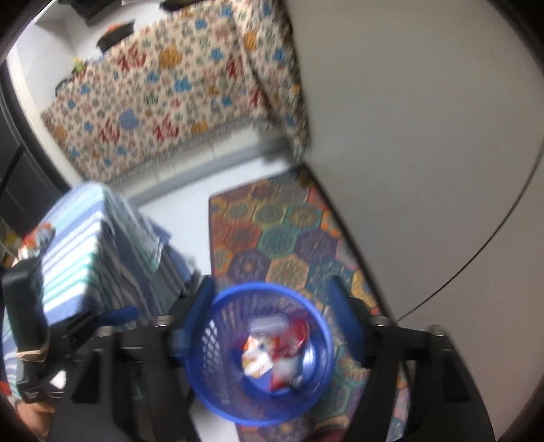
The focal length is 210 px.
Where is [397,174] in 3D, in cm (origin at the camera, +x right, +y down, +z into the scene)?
(18.2, -7.2, 25.2)

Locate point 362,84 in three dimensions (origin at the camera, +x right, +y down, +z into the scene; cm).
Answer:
(13.7, -20.7, 23.7)

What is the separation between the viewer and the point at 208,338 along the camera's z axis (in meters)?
0.366

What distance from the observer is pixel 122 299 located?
27.1cm

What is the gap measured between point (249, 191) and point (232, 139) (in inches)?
10.21

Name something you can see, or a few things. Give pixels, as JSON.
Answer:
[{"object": "orange crushed can", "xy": [39, 238]}]

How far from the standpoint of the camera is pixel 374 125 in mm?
260

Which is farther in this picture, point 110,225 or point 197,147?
point 197,147

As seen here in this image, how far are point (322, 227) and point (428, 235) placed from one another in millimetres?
477

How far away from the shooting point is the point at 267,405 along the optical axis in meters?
0.298

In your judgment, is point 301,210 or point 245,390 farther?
point 301,210

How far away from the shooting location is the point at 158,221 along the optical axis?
911 mm

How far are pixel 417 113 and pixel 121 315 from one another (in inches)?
15.65

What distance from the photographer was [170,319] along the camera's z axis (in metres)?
0.075

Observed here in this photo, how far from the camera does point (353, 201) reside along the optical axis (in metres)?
0.457

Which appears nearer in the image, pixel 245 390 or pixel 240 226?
pixel 245 390

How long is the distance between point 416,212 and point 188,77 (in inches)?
32.18

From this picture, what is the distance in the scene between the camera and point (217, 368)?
0.363 metres
